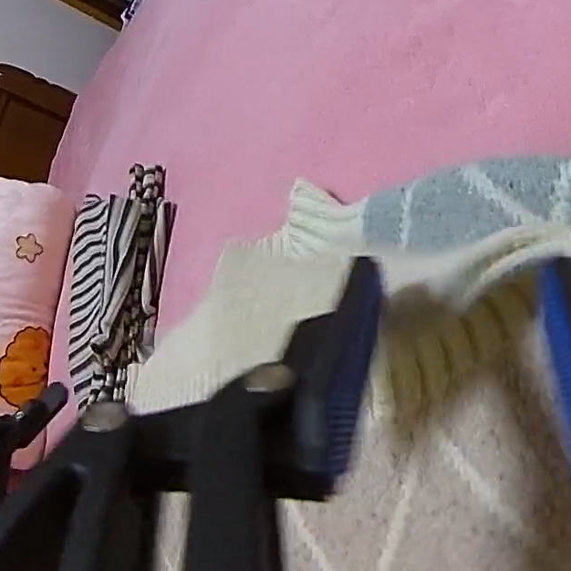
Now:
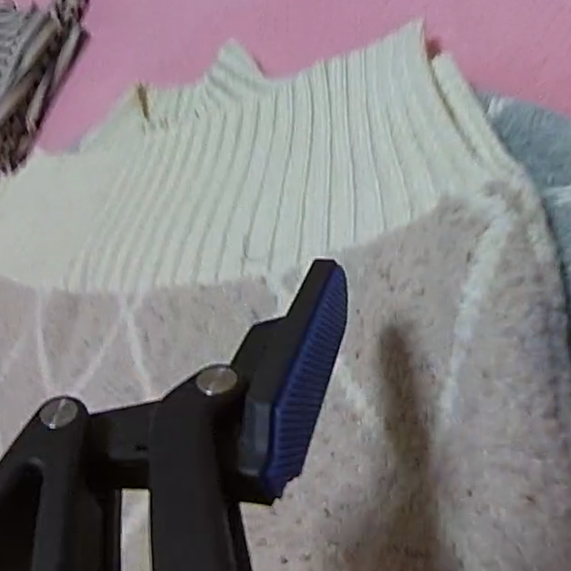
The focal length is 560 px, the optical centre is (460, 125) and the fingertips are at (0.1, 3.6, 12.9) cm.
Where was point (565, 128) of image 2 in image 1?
out of view
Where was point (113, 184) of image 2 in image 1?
[228, 349]
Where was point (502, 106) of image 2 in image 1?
out of view
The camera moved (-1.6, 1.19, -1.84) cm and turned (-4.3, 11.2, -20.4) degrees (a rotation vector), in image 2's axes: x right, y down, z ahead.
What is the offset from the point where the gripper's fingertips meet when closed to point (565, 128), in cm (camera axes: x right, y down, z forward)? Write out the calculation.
In image 1: out of view, so can't triangulate
Estimated depth ≈ 16.7 cm
Right of the camera = (x - centre x) * depth / focal length = (565 - 460) * 16.7 / 560 = 3.1 cm
Down from the camera = (y - centre y) * depth / focal length = (128 - 125) * 16.7 / 560 = 0.1 cm
Offset = (right, down, depth) - fingertips = (3.1, 0.1, 16.7) - (0.1, 3.6, 12.9) = (3.0, -3.5, 3.8) cm
Between the fingers? no
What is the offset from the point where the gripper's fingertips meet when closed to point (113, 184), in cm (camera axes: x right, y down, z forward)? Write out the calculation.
In image 1: (228, 349)
Lens distortion: too large to triangulate
Estimated depth ≈ 25.4 cm
Right of the camera ≈ -18.3 cm
Down from the camera ≈ 3.1 cm
Offset = (right, down, depth) - fingertips = (-18.3, 3.1, 25.4) - (0.1, 3.6, 12.9) = (-18.4, -0.5, 12.5) cm
Between the fingers? no
